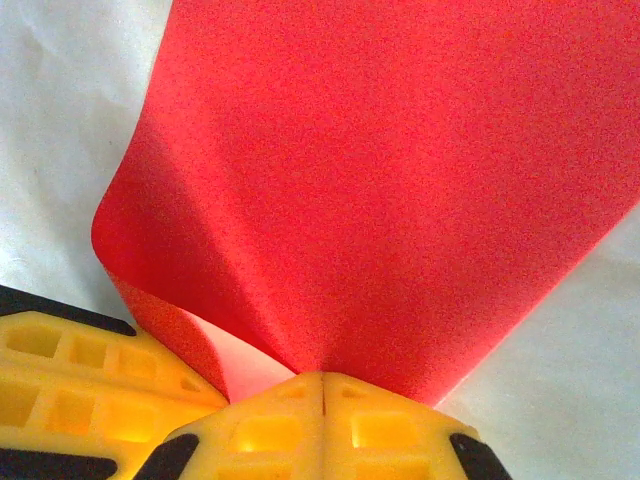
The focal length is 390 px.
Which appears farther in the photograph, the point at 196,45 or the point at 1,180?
the point at 1,180

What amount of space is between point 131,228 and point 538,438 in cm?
11.0

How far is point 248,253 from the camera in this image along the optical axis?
9.4 cm

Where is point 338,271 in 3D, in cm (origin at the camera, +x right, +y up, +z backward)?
(0.4, -0.6, -8.4)

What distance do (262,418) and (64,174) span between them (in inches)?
3.92

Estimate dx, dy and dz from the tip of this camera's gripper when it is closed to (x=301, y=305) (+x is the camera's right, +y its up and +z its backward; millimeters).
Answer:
(-5, 21, 3)

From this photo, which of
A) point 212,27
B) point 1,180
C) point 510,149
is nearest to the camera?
point 510,149

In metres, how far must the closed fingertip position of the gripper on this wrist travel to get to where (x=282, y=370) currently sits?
0.011

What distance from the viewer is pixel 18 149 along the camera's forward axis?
0.420 feet

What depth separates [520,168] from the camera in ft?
0.212

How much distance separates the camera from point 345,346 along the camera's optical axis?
87 mm

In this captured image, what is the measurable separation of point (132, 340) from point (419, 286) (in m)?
0.079

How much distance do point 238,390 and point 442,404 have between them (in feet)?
0.176

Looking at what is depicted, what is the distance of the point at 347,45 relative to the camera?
0.239ft

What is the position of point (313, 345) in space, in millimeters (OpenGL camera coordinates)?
(-2, -23, -91)

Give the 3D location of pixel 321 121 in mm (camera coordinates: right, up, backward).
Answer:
(0, 25, -79)

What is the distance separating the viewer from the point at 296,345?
9.3 cm

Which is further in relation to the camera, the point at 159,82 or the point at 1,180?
the point at 1,180

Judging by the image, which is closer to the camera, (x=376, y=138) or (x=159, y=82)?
(x=376, y=138)

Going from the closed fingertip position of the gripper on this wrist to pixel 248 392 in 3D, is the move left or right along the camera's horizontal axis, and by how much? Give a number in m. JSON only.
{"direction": "left", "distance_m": 0.020}

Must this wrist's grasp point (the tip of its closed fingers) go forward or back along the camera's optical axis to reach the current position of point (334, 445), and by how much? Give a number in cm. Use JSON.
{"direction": "back", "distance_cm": 3.3}

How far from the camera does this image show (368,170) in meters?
0.077

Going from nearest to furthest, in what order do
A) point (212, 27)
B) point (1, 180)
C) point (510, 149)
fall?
point (510, 149) < point (212, 27) < point (1, 180)

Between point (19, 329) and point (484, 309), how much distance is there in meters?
0.101

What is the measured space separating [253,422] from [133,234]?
68 millimetres

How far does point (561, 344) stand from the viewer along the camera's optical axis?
6.7 centimetres

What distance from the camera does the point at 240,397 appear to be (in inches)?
4.15
